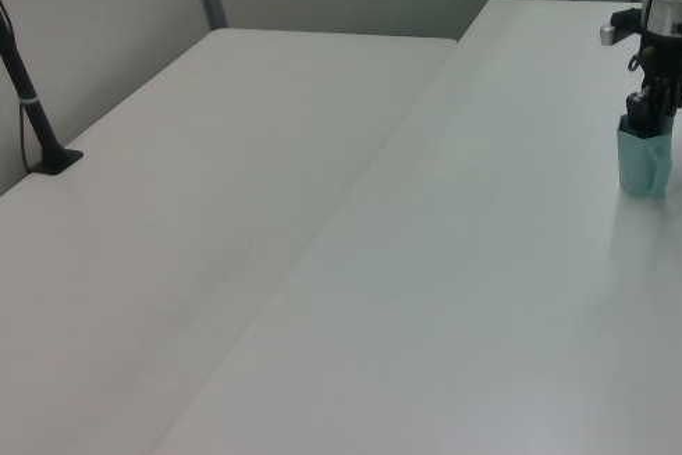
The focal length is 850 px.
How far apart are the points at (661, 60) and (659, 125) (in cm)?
14.7
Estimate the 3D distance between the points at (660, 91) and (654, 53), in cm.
6.1
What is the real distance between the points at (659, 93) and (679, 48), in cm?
7.7
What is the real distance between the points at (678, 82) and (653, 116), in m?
0.06
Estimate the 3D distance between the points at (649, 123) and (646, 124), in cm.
0.7
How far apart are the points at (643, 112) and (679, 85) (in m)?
0.07
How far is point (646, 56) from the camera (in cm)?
115.4
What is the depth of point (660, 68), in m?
1.15
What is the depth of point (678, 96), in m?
1.21
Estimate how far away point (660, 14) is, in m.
1.10
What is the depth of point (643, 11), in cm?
112.5
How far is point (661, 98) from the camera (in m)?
1.18
